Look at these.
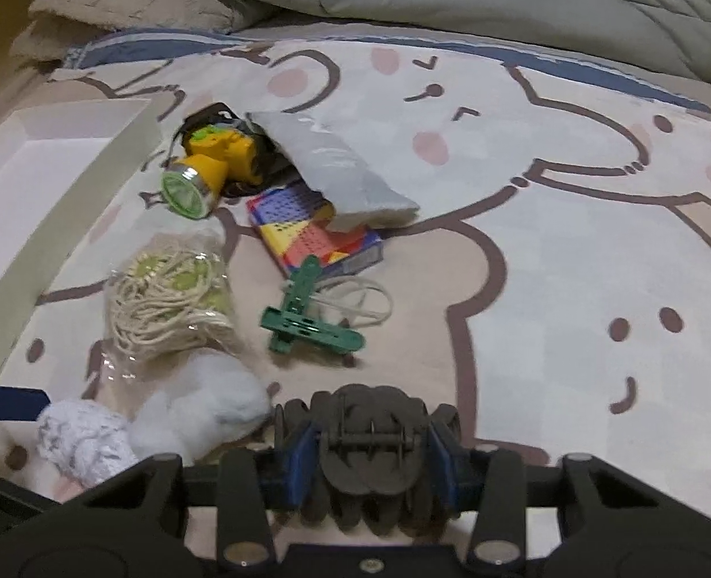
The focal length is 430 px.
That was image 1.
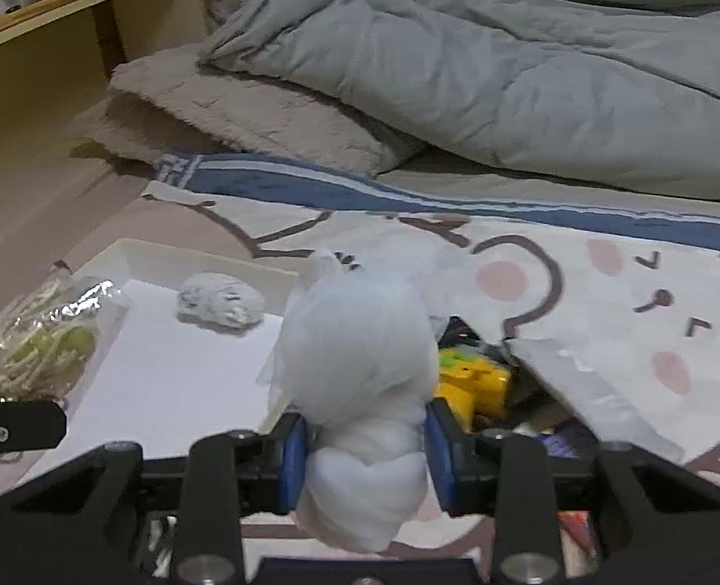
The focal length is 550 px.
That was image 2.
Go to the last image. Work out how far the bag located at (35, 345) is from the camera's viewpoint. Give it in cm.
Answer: Close to 19.3 centimetres.
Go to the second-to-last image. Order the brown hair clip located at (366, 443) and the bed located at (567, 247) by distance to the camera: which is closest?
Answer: The brown hair clip is nearer the lens.
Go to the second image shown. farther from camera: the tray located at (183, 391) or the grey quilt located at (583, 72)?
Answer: I think the grey quilt.
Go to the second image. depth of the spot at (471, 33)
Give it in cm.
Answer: About 68.7 centimetres.
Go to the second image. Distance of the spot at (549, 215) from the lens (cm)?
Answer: About 54.7 centimetres.
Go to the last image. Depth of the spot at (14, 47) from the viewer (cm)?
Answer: Roughly 81.0 centimetres from the viewpoint.
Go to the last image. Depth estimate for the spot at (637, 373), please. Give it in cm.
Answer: Close to 39.2 centimetres.
